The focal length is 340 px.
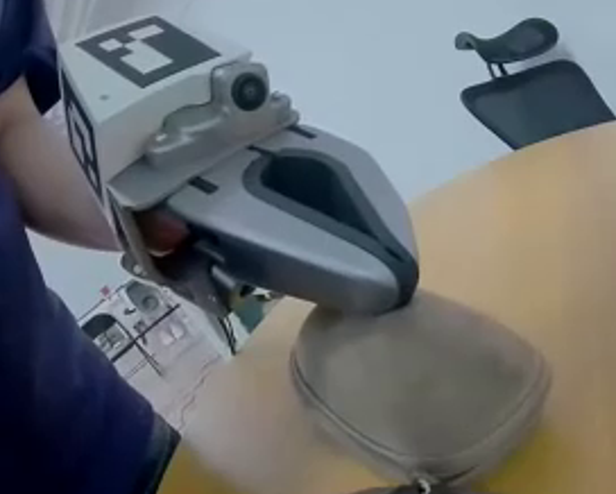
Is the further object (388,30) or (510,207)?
(388,30)

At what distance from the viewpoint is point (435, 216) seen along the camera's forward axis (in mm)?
448

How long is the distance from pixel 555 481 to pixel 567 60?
132.5cm

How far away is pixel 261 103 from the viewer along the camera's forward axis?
0.577ft

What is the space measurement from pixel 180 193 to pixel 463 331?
129 millimetres

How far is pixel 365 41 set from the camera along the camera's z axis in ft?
4.701

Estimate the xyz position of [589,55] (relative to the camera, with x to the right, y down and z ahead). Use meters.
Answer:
(0.840, -0.688, 0.834)

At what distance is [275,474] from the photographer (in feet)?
0.619

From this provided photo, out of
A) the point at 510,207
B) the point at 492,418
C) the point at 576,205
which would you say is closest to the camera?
the point at 492,418

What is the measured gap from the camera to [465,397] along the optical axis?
0.320ft

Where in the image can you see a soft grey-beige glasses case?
(424, 384)

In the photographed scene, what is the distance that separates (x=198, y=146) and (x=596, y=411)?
20.7 centimetres

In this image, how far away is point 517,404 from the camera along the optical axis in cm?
9.3

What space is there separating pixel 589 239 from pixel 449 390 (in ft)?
0.655

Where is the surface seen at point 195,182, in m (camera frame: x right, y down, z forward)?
(-0.049, -0.029, 0.159)

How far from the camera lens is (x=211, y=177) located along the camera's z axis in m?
0.159

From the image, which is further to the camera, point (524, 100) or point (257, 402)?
point (524, 100)

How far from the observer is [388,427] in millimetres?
104
